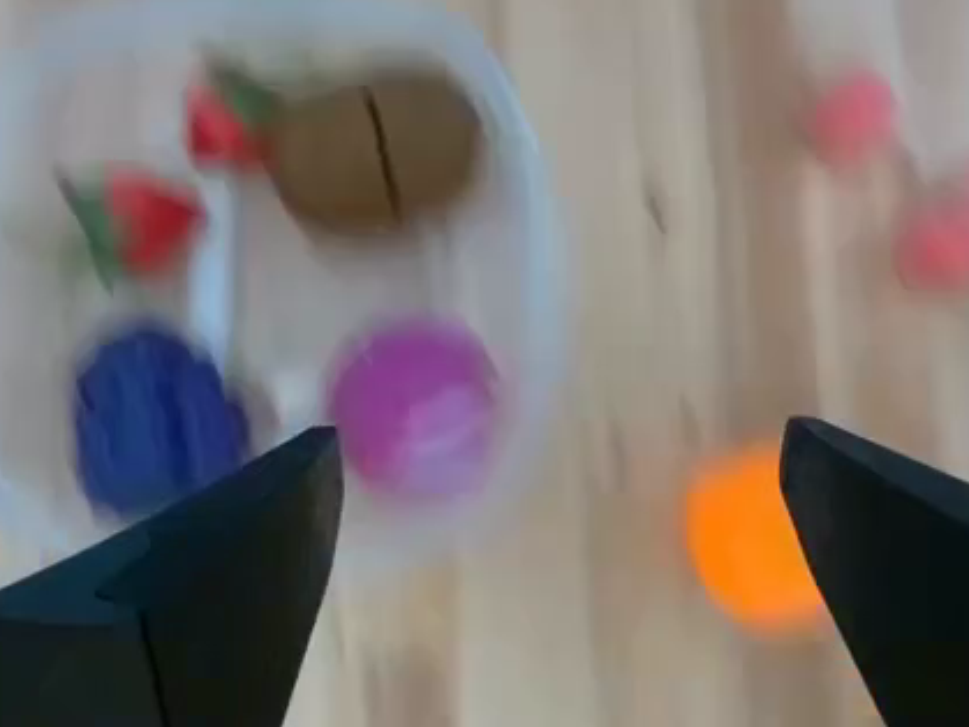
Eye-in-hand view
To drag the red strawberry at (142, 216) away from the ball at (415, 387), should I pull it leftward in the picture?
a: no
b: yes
b
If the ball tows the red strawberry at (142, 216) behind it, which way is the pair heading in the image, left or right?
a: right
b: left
a
